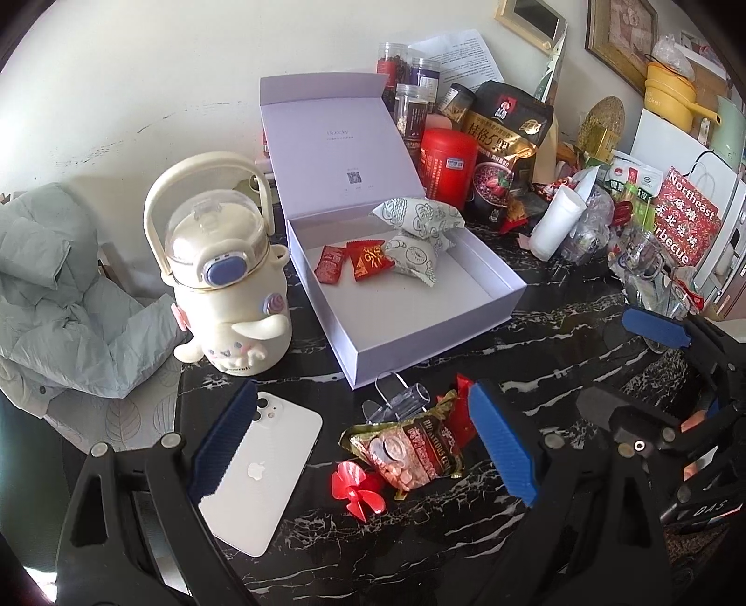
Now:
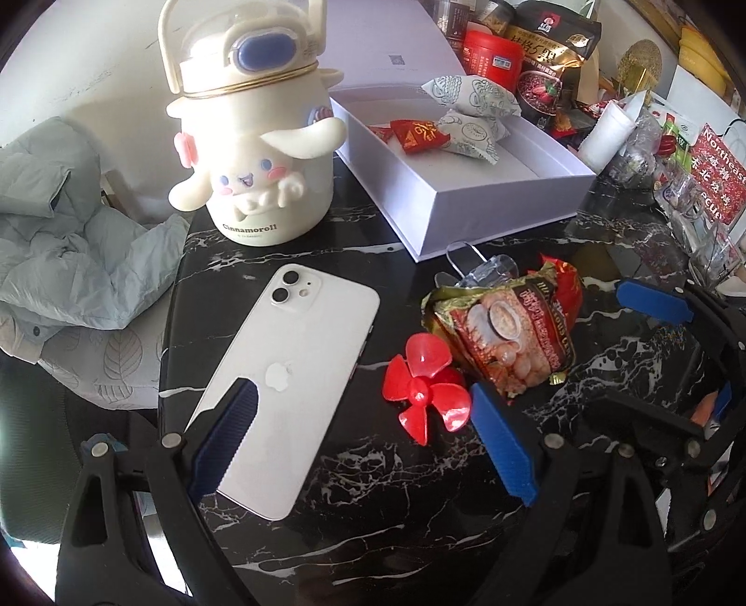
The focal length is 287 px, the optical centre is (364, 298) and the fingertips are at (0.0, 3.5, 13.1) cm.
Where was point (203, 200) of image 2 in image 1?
[198, 357]
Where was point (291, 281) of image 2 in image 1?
[262, 406]
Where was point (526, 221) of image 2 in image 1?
[452, 342]
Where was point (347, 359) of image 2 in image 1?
[300, 461]
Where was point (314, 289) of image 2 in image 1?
[278, 412]
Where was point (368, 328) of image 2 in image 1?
[314, 441]
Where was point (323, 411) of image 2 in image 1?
[284, 492]
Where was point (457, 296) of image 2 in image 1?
[364, 431]
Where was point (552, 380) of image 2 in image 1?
[450, 476]
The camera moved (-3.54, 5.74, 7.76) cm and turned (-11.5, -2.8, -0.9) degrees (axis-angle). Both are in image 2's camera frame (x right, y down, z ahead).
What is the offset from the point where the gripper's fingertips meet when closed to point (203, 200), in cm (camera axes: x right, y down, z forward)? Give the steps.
Same point in image 1: (198, 357)
Lens distortion: too large to triangulate
Depth by eye ≈ 13.1 cm
Right of the camera ≈ -8.7 cm
Down from the camera ≈ -5.3 cm
From the fingertips = (right, down, depth) − fingertips = (-8.7, -5.3, 13.1) − (0.0, 3.5, 13.1) = (-8.7, -8.8, 0.0) cm
Between the fingers? no
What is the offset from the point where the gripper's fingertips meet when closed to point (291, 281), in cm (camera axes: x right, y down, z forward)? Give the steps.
Same point in image 1: (262, 406)
Lens distortion: too large to triangulate
Depth by eye ≈ 17.7 cm
Right of the camera = (x − centre x) × depth / focal length = (291 − 364) × 17.7 / 287 = -4.5 cm
Down from the camera = (y − centre y) × depth / focal length = (281 − 298) × 17.7 / 287 = -1.0 cm
From the fingertips = (right, down, depth) − fingertips = (-4.5, -1.0, 17.7) − (0.0, 3.5, 13.1) = (-4.5, -4.5, 4.6) cm
Between the fingers? no
